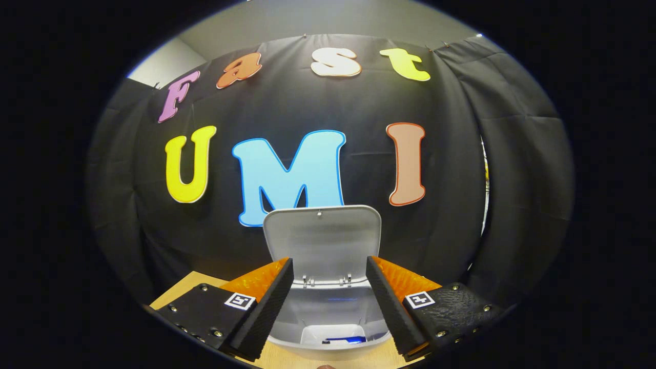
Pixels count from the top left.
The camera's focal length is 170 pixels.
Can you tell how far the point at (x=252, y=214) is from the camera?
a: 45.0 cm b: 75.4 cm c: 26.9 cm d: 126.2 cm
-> a
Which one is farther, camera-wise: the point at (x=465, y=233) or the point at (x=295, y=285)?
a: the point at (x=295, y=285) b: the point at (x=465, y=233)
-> b
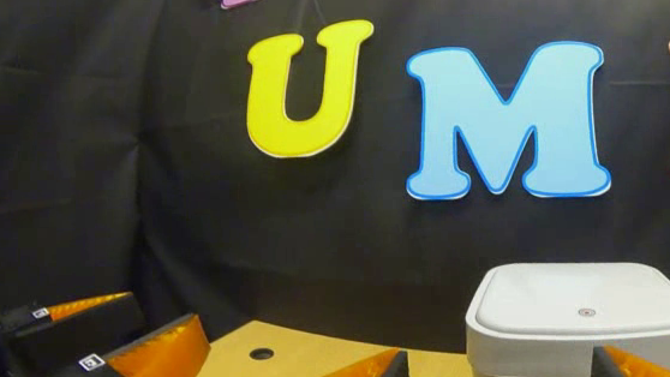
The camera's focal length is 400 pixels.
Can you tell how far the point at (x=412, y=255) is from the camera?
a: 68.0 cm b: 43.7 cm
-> a
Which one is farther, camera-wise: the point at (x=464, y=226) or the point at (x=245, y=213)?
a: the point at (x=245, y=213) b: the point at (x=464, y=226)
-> a
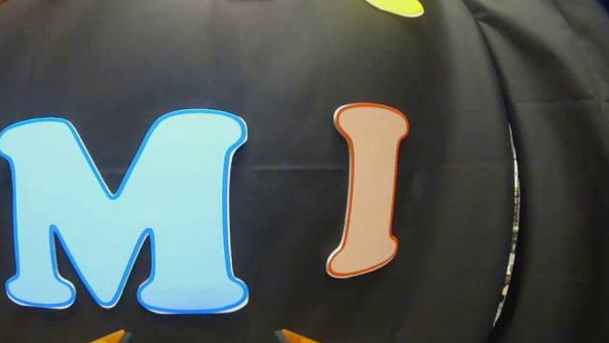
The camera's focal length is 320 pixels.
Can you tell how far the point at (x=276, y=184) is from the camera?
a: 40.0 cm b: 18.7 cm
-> a
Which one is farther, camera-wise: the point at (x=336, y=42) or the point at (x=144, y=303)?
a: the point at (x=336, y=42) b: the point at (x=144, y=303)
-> a
